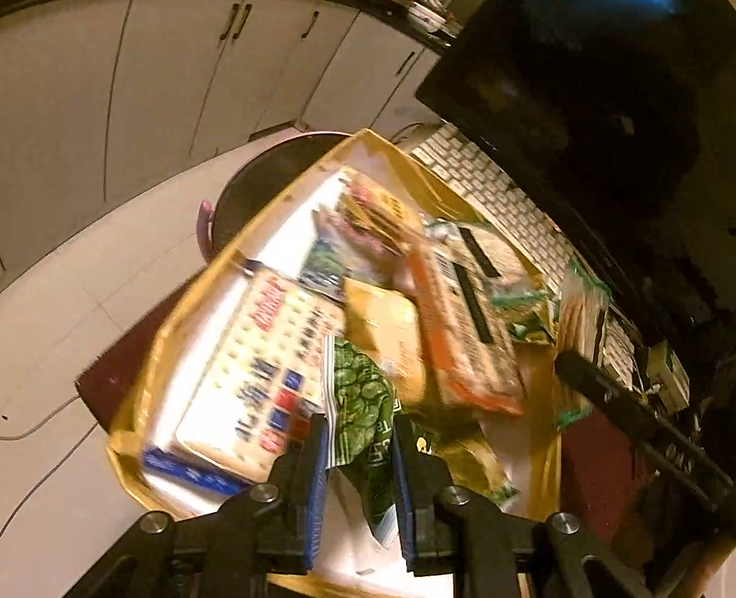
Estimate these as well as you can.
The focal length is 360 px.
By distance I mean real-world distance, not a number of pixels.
distance from point x=311, y=123 to point x=187, y=365 is roughly 170.2 centimetres
Comparing point x=163, y=346 and point x=155, y=152, the more distant object is point x=155, y=152.
The image puts point x=187, y=365 at a depth of 14.1 centimetres.
